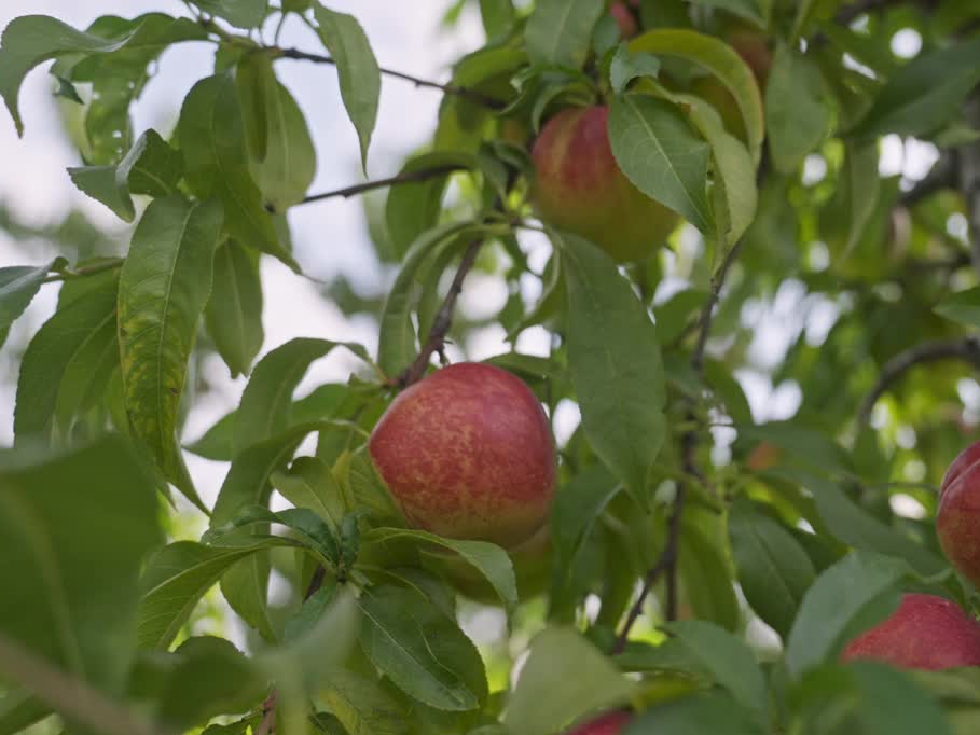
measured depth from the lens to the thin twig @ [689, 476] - 727 mm
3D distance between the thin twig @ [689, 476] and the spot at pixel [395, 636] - 193 mm
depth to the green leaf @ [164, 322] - 603 mm
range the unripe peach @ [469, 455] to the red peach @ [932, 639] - 191 mm
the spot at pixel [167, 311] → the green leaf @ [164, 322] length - 4 mm
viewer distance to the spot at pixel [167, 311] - 604 mm
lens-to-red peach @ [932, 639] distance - 538 mm
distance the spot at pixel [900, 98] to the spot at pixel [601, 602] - 261 mm
